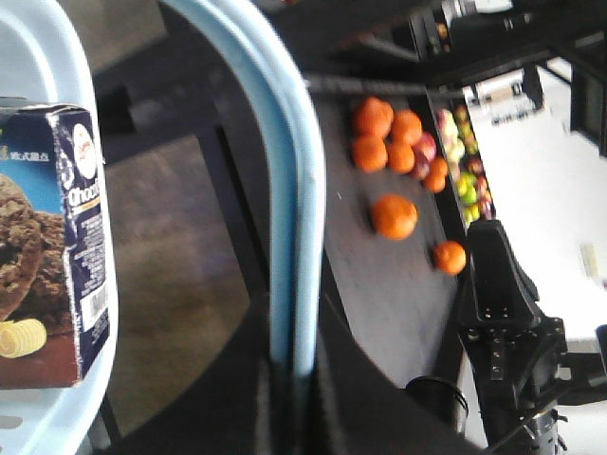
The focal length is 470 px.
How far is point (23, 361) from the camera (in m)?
0.192
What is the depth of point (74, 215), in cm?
19.3
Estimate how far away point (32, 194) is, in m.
0.181
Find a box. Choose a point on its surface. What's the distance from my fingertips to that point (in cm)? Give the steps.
Where the fingertips would meet: at (292, 324), depth: about 12.0 cm
Box: at (53, 294), depth: about 19.0 cm
Ahead = object depth - fingertip depth = 19.0 - 12.0 = 7.0 cm
Right of the fingertips: about -9.6 cm
Down from the fingertips: about 0.5 cm
Total distance = sqrt(ahead^2 + right^2 + down^2) = sqrt(7.0^2 + (-9.6)^2 + 0.5^2) = 11.9 cm
